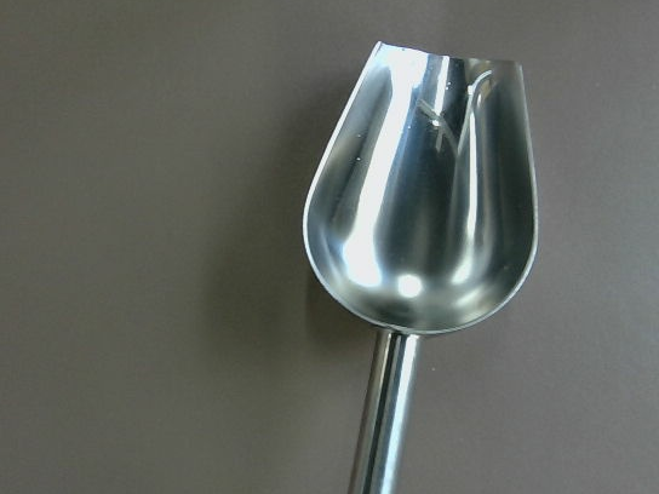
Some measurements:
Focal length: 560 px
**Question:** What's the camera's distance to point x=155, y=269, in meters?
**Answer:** 0.28 meters

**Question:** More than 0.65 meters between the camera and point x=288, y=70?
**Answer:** no

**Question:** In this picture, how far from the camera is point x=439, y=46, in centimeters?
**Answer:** 28 centimeters

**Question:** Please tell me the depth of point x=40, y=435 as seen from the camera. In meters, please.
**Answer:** 0.27 meters

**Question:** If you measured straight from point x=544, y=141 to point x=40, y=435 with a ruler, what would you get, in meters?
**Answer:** 0.28 meters

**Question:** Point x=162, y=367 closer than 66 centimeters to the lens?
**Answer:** yes

